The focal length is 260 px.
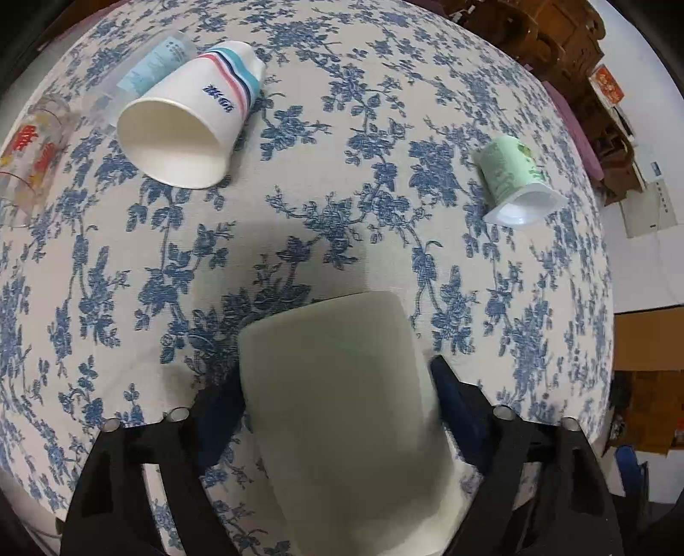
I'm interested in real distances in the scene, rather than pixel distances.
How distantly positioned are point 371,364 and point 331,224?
0.296 feet

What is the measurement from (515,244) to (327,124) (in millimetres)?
186

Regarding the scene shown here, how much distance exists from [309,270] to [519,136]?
1.048 ft

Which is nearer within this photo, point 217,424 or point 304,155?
point 217,424

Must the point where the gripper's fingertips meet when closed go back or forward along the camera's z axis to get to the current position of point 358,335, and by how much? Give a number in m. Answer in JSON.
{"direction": "back", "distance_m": 0.036}

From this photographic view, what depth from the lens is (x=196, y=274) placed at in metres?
0.13

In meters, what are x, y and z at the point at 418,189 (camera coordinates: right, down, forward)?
(0.055, -0.072, 0.172)

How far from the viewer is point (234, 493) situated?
0.12 m

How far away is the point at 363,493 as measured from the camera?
77 millimetres

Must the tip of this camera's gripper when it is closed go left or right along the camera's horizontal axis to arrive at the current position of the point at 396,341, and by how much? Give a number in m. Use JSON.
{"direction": "right", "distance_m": 0.021}

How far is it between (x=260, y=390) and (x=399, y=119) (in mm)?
213

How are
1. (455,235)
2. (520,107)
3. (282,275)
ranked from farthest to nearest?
(520,107), (455,235), (282,275)

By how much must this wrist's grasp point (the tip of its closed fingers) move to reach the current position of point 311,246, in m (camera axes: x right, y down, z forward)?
(-0.017, -0.060, 0.017)

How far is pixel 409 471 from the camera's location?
3.16 inches

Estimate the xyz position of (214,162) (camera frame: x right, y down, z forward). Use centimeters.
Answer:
(-6.8, -6.9, 11.7)

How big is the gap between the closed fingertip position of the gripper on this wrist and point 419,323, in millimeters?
59

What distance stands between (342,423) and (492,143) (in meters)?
0.22

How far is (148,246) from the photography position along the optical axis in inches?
4.78

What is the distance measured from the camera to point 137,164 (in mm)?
107

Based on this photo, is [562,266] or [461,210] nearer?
[461,210]

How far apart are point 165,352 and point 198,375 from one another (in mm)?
23

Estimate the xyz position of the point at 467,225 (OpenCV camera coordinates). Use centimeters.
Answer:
(9.6, -5.0, 18.1)

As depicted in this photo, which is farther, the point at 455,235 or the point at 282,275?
the point at 455,235

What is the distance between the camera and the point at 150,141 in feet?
0.32

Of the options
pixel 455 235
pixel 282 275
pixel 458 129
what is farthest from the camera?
pixel 458 129

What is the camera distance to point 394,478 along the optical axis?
0.259 feet

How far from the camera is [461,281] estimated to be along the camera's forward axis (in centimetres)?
17.2
